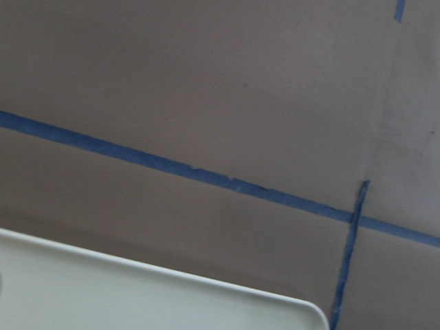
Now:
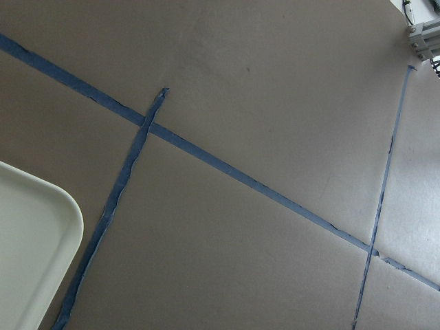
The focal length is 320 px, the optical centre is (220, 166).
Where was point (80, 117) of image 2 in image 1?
[307, 231]
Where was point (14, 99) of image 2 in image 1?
[261, 232]
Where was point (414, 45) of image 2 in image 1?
out of view
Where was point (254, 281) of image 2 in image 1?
out of view
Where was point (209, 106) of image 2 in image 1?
[403, 184]
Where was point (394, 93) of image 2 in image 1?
out of view
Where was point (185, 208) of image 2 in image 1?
[395, 287]
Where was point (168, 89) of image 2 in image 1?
[369, 182]
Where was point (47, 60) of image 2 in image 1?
[278, 191]
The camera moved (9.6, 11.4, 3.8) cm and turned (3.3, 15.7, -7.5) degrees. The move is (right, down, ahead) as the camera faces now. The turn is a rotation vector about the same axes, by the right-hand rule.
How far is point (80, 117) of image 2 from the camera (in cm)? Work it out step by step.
Same point in image 1: (307, 231)
Lens distortion: small
Corrected for the turn = (307, 231) rotated by (-3.3, -15.7, 7.5) degrees = (208, 253)
Parallax in y = 253 - 117 = 136 px
Pixels from centre = 253 - 166 = 87 px
Depth = (focal length · move down - pixels from centre · move ahead) / parallax = (320 · 11.4 - 87 · 3.8) / 136 = (3648 - 330.6) / 136 = 3317.4 / 136 = 24.4 cm
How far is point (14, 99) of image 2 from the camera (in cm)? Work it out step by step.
Same point in image 1: (261, 232)
Lens distortion: small
Corrected for the turn = (261, 232) rotated by (-3.3, -15.7, 7.5) degrees = (162, 251)
Parallax in y = 251 - 99 = 152 px
Pixels from centre = 251 - 166 = 85 px
Depth = (focal length · move down - pixels from centre · move ahead) / parallax = (320 · 11.4 - 85 · 3.8) / 152 = (3648 - 323) / 152 = 3325 / 152 = 21.9 cm
